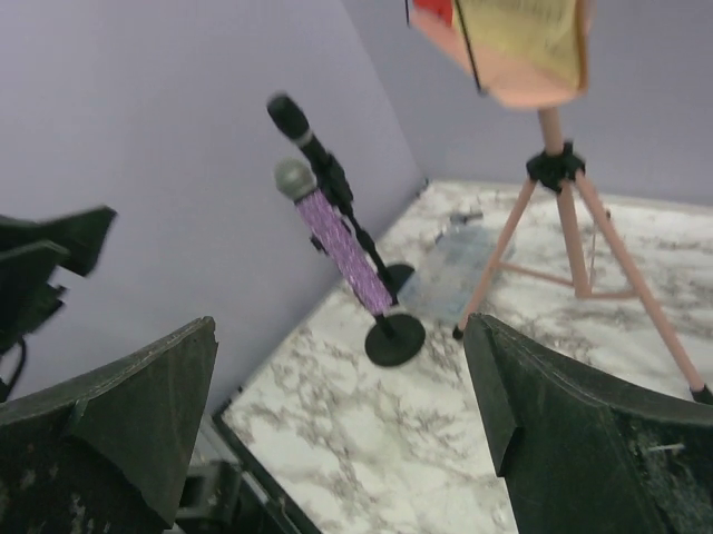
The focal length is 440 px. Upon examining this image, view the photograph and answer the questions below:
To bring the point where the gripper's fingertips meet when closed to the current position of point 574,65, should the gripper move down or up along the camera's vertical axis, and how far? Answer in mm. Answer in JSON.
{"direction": "up", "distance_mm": 128}

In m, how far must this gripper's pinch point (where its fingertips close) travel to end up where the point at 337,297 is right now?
0.773

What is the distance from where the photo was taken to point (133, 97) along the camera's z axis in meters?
0.664

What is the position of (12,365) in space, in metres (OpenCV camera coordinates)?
(-0.503, 0.138, 0.625)

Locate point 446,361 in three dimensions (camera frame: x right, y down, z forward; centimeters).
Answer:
(13.6, 14.3, 68.9)

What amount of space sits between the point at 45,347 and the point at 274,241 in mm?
418

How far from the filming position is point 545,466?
90 millimetres

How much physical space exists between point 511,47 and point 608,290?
478 millimetres

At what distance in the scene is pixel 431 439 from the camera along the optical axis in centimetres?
60.8

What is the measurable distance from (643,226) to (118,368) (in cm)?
79.5

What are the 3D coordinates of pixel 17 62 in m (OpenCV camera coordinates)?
(-0.452, -0.274, 0.570)

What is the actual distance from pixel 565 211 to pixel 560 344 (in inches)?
8.05

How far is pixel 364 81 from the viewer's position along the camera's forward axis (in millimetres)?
933

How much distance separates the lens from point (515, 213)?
21.14 inches

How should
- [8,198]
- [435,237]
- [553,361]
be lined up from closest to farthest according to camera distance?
[553,361] < [8,198] < [435,237]

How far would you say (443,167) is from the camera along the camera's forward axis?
1.030 meters

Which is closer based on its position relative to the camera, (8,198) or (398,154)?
(8,198)

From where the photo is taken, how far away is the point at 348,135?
93.5cm

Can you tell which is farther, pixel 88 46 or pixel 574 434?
pixel 88 46

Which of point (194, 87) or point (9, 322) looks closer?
point (9, 322)

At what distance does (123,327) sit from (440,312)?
53.3cm

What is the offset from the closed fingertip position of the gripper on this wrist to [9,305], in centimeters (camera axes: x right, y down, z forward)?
(-23.9, 0.5, 15.2)

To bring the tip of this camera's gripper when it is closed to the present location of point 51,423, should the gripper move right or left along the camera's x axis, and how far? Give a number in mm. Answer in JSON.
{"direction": "left", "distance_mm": 44}

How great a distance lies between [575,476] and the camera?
77 mm

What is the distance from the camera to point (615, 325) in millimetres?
604

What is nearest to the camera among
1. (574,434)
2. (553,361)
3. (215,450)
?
(574,434)

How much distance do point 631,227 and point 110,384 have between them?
79.8cm
